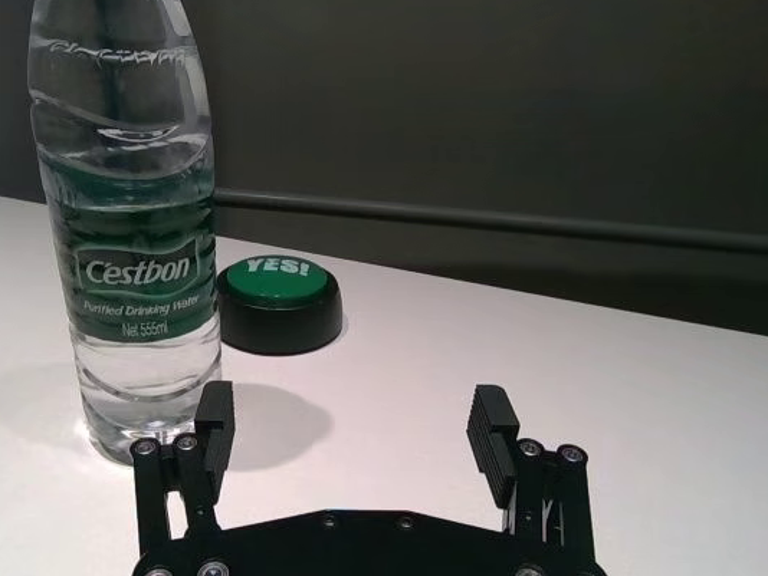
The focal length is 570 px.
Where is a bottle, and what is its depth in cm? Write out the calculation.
Pixel: (133, 237)
Opposite edges: (50, 225), (212, 209)
Span in the image = sqrt((212 - 50)^2 + (225 - 209)^2) = 163 px
Physical span: about 5.9 cm
Depth = focal length * physical span / span in the image = 570 * 5.9 / 163 = 20.6 cm
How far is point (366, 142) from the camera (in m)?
0.88
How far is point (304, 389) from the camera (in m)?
0.32
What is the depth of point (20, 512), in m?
0.23
